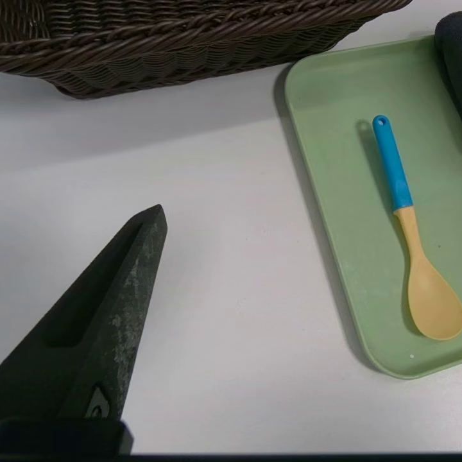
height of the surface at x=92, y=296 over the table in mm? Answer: 217 mm.
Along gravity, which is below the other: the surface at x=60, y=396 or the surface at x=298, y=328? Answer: The surface at x=298, y=328.
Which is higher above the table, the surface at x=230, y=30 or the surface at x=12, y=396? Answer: The surface at x=12, y=396.
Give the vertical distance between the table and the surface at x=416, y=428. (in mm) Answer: 0 mm.
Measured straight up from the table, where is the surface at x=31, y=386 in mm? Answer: 233 mm.
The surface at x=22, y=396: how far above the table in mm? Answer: 234 mm.
